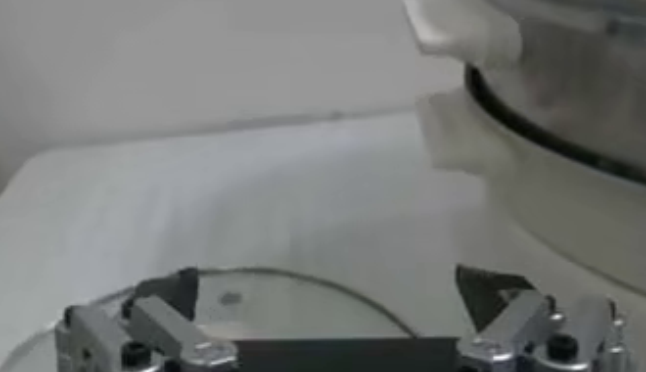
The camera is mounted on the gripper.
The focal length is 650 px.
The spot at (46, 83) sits 65 cm from the camera.
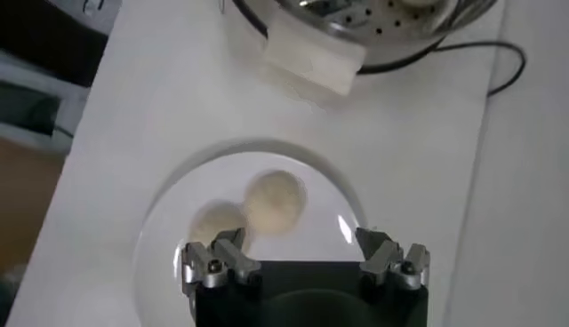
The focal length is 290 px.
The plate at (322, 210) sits 41 cm from the camera.
